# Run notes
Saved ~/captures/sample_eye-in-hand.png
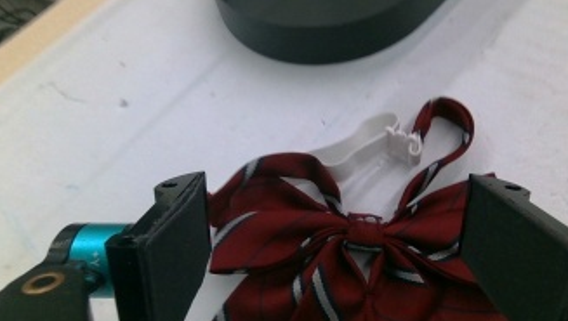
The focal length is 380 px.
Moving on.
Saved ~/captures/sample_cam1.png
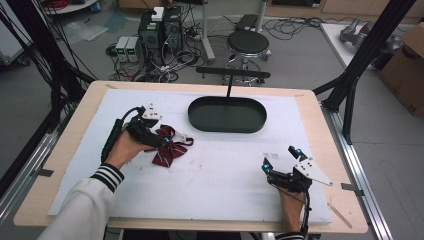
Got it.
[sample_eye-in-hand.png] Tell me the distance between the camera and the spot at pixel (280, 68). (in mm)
230 mm
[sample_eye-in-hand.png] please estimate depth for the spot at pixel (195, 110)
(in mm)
228 mm
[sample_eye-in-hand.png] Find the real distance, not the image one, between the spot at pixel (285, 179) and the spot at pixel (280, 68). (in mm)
80 mm
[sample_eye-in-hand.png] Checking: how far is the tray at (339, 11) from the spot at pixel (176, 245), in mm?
205 mm
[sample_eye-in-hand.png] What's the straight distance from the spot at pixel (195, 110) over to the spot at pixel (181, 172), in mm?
41 mm
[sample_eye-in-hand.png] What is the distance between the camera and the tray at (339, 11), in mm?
242 mm
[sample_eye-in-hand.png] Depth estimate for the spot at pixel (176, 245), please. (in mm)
82 mm
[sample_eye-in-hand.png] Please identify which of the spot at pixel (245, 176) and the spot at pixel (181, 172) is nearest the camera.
the spot at pixel (245, 176)
